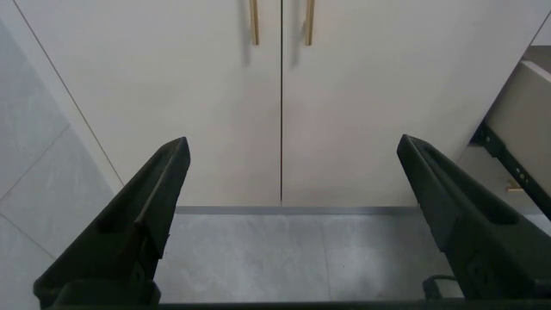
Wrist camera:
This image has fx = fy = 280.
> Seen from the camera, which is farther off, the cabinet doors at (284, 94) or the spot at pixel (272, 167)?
The spot at pixel (272, 167)
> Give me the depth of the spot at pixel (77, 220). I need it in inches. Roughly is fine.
About 23 in
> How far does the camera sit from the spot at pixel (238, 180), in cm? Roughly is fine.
About 66 cm
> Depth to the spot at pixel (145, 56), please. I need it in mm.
About 447 mm
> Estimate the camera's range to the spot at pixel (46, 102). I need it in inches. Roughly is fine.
About 19 in
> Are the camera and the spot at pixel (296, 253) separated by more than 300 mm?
Yes
